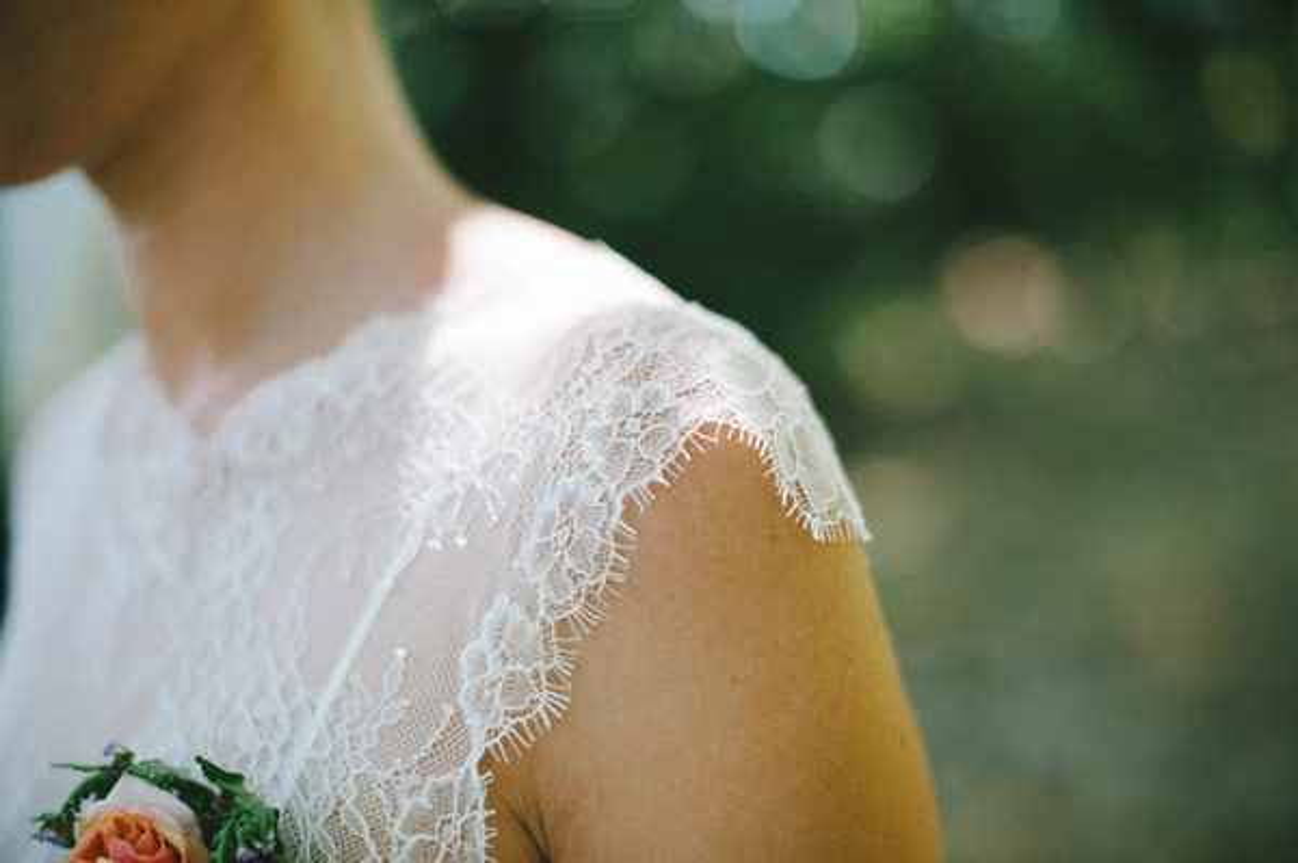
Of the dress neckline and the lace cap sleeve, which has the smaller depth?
Looks like the lace cap sleeve.
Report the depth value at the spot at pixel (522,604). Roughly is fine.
472 millimetres or so.
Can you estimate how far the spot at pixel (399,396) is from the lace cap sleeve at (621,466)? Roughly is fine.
roughly 101 millimetres
